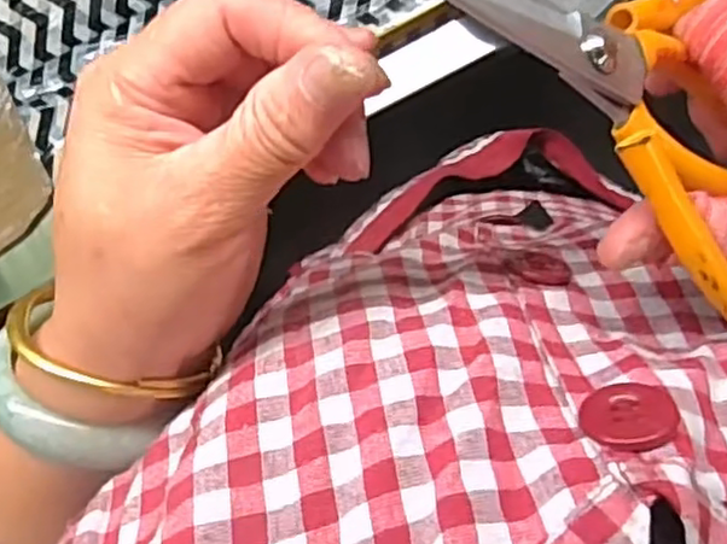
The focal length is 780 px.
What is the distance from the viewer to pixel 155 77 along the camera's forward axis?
0.609ft

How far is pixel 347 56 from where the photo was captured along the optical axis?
0.548 ft

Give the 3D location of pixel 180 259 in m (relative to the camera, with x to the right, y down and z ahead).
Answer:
(-0.044, -0.003, 0.188)

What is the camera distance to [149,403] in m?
0.230

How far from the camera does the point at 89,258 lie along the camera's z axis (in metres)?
0.195

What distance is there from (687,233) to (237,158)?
0.121 meters

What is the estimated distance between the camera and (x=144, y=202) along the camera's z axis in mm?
185

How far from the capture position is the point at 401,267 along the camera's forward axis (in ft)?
0.868

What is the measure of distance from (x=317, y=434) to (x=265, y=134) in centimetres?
7.6

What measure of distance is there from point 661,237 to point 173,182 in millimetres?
131

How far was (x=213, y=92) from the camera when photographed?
7.69 inches

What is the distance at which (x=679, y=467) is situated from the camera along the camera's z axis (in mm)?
174

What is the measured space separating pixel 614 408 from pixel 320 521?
3.01 inches

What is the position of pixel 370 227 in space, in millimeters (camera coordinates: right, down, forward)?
(4, -25, 418)

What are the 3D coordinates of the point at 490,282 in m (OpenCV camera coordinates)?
(0.041, 0.003, 0.250)

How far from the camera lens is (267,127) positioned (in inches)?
7.01

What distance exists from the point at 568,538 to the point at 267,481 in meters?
0.072

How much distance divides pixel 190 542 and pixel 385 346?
7.1 centimetres
